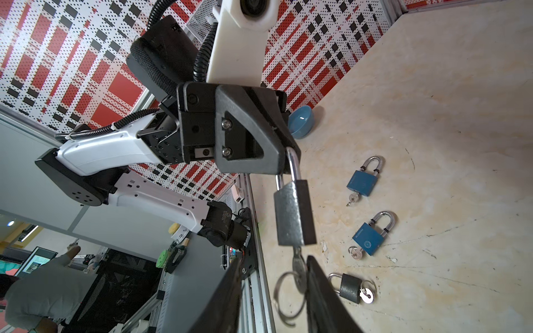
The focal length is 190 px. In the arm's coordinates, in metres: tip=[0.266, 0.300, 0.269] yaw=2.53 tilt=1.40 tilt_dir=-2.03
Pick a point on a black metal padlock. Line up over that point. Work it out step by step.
Black metal padlock: at (348, 292)
Going straight down, the gripper lands: below the picture
Offset right in the picture ~ -0.056 m
Offset up in the picture ~ 0.059 m
Picture right, in the arm's axes = (cos(yaw), sin(yaw)) = (cos(2.53), sin(2.53)) = (-0.819, 0.574)
Picture up, in the arm's axes = (-sin(yaw), cos(yaw)) = (-0.574, -0.819)
Move = offset right * picture right + offset up * picture up = -0.056 * (-0.819, 0.574) + 0.059 * (-0.574, -0.819) = (0.012, -0.080) m
New position = tip + move = (0.266, 0.300) + (0.012, -0.080) = (0.278, 0.220) m
Length of the move = sqrt(0.012**2 + (-0.080)**2) = 0.081 m
Lined up before the move (within 0.02 m)? 0.081 >= 0.02, so no
